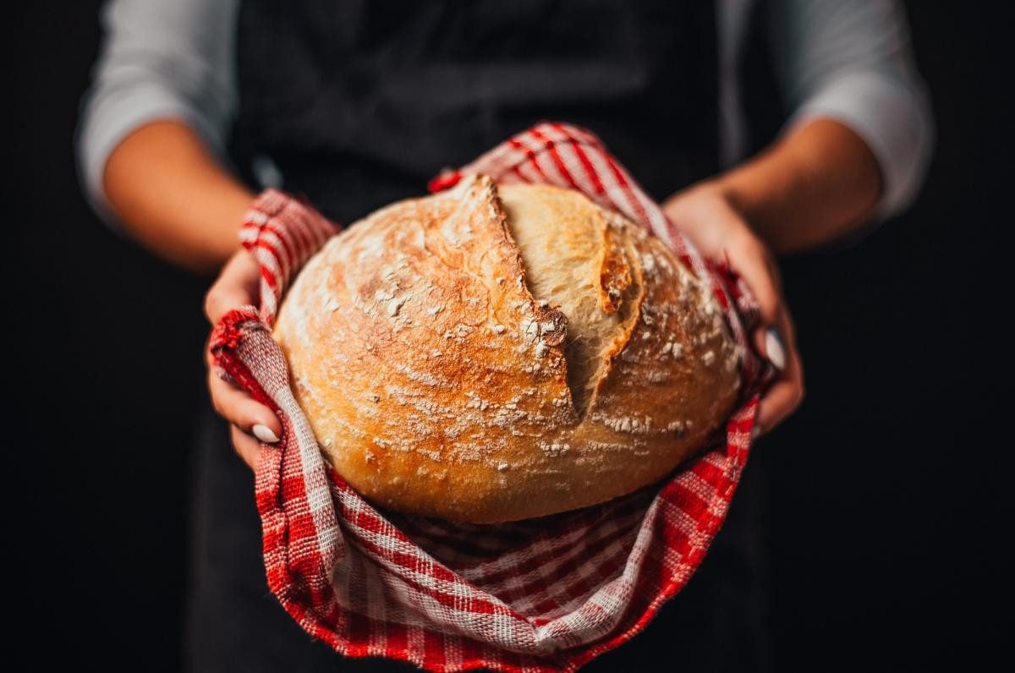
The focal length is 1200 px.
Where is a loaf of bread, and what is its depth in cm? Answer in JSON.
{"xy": [506, 354], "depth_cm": 56.9}
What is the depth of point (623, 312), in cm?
59.6
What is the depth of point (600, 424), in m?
0.584
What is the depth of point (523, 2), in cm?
74.9
